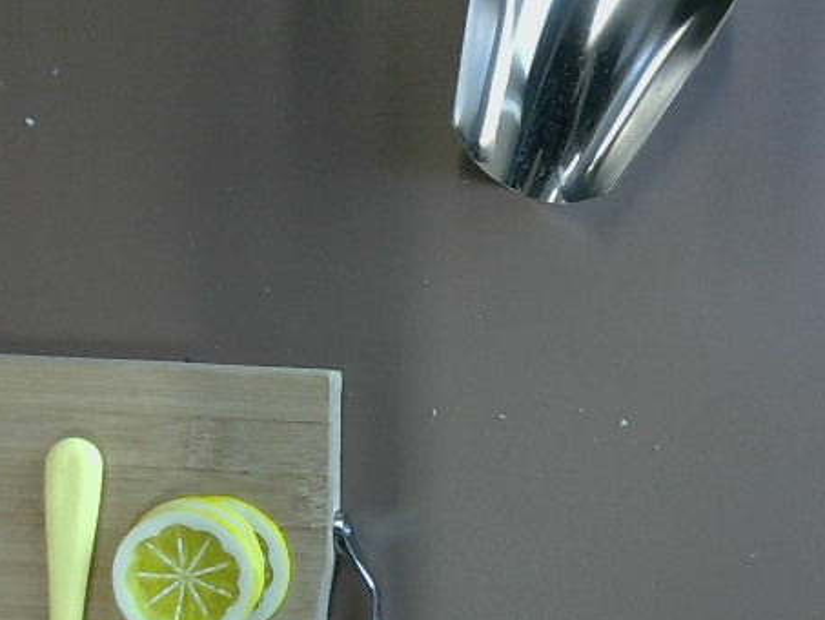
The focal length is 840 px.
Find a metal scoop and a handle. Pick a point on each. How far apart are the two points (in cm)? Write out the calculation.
Metal scoop: pixel (594, 20), depth ≈ 31.8 cm
Handle: pixel (71, 462), depth ≈ 34.0 cm
Difference in the image plane ≈ 26.9 cm
Depth difference = 34.0 − 31.8 = 2.2 cm
Total distance = √(difference in the image plane² + depth difference²) = √(26.9² + 2.2²) = 27.0 cm
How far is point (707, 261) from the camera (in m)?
0.35
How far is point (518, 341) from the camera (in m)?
0.36
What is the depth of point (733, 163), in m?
0.35
